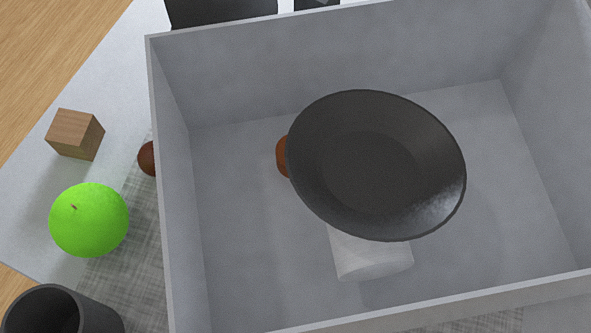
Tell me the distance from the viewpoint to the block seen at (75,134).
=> Roughly 54.2 cm
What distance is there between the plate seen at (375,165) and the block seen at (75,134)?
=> Roughly 32.0 cm
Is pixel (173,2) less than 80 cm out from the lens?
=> Yes
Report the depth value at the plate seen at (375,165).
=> Roughly 45.4 cm
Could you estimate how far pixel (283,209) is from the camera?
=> Roughly 54.3 cm
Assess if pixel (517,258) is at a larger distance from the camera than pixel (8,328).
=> Yes
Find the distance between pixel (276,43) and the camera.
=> Roughly 46.7 cm
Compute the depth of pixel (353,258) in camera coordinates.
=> Roughly 43.3 cm
